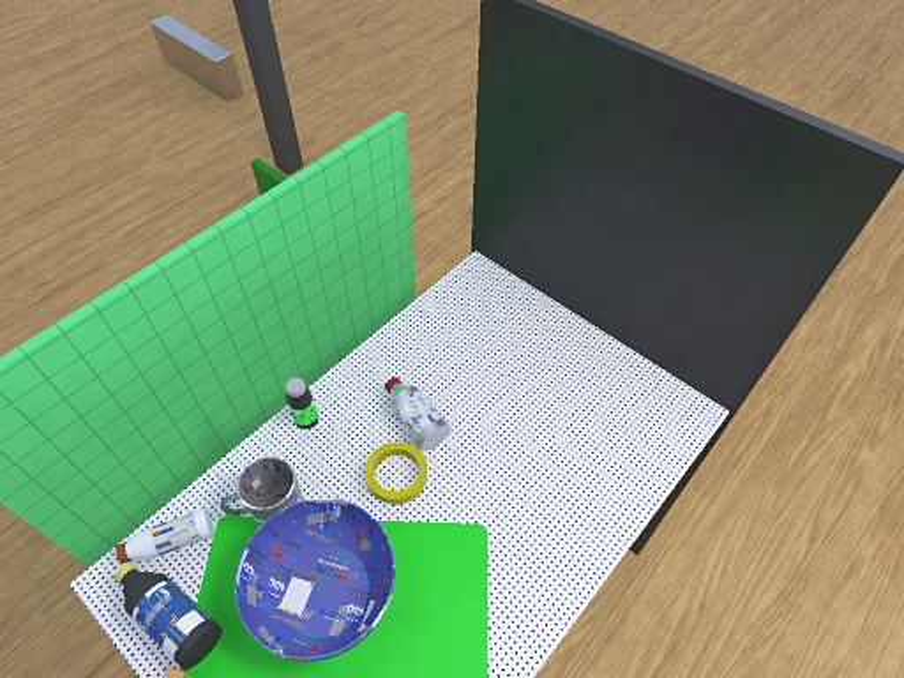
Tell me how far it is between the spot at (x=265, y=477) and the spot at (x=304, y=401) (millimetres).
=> around 136mm
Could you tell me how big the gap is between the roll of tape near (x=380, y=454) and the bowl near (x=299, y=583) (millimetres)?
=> around 60mm
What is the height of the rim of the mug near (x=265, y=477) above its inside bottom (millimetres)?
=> around 90mm
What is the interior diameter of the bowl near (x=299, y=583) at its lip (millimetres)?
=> around 219mm
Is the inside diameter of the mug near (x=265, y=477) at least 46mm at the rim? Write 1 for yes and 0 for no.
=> 1
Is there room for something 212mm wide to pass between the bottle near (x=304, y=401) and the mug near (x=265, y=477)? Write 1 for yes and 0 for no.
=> 0
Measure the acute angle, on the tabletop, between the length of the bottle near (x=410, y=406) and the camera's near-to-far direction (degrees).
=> around 37°
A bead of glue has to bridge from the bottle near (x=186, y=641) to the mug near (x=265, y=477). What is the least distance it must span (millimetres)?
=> around 116mm
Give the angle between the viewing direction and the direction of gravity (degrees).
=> around 37°
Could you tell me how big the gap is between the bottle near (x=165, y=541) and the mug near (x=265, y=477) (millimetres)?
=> around 27mm
